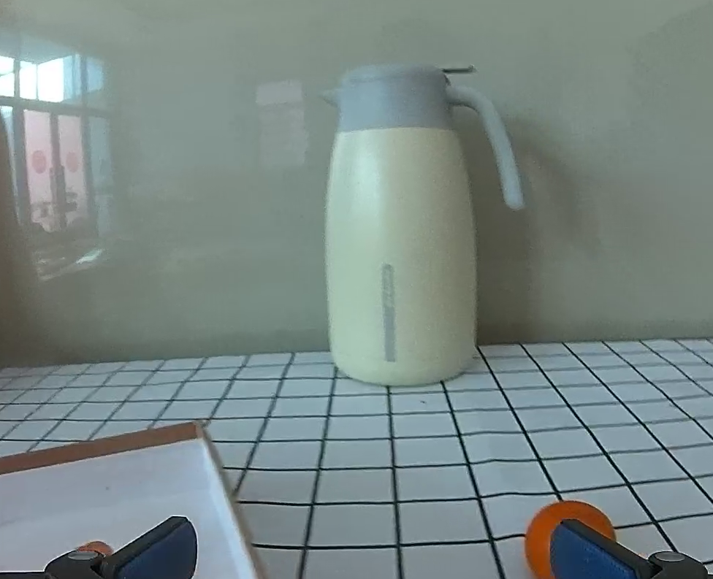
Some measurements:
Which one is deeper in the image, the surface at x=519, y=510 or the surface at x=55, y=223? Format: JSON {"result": "surface at x=55, y=223"}
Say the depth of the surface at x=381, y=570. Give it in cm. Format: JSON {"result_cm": 23.2}
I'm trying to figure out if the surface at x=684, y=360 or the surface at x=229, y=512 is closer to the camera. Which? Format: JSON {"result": "surface at x=229, y=512"}
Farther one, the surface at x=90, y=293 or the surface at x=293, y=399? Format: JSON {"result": "surface at x=90, y=293"}
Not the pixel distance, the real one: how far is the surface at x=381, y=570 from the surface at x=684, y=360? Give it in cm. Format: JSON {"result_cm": 41.9}
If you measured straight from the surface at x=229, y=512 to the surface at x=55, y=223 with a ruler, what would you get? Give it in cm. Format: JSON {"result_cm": 51.1}
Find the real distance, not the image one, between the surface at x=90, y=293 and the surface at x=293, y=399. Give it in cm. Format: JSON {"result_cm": 31.8}
